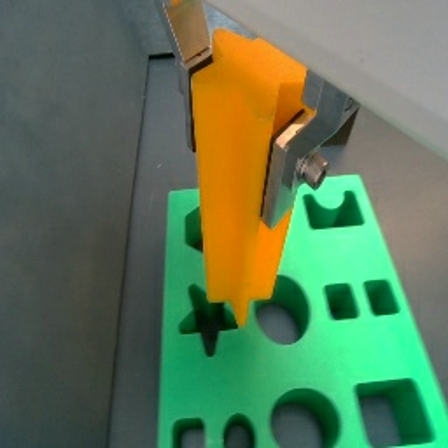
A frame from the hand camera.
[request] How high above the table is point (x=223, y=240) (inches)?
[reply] It's 5.5 inches up.
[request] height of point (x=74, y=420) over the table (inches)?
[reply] It's 1.2 inches up.
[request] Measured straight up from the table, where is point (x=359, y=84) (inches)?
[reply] Its height is 10.0 inches.
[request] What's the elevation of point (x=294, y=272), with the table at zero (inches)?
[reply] Its height is 2.0 inches.
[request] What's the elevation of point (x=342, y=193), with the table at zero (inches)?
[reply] Its height is 1.9 inches.
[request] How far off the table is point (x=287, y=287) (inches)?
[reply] Its height is 1.4 inches.
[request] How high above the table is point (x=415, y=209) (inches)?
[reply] It's 0.0 inches up.
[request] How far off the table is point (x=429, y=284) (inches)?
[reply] It's 0.0 inches up.
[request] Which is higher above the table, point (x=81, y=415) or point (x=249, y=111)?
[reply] It's point (x=249, y=111).
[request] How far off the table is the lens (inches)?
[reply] It's 11.6 inches up.
